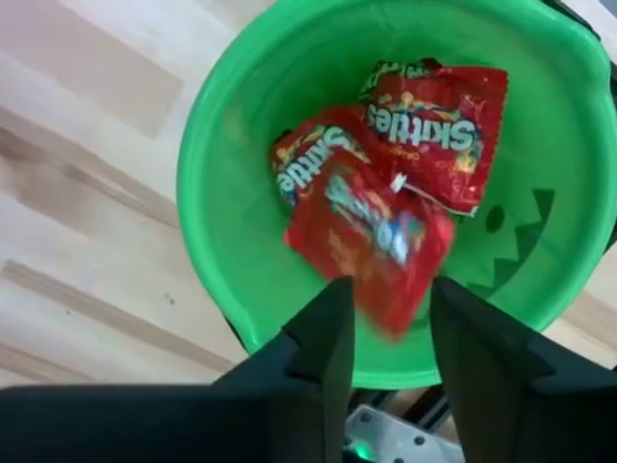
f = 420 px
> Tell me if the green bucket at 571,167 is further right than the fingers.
Yes.
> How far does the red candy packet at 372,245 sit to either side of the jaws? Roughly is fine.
6 mm left.
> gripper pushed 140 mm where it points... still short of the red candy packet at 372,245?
No.
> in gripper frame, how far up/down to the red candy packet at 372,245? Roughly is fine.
20 mm down.
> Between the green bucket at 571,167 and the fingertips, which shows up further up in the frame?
The green bucket at 571,167.
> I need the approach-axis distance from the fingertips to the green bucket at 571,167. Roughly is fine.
About 79 mm.
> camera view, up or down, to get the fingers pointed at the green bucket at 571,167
Up.
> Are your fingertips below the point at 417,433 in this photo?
No.
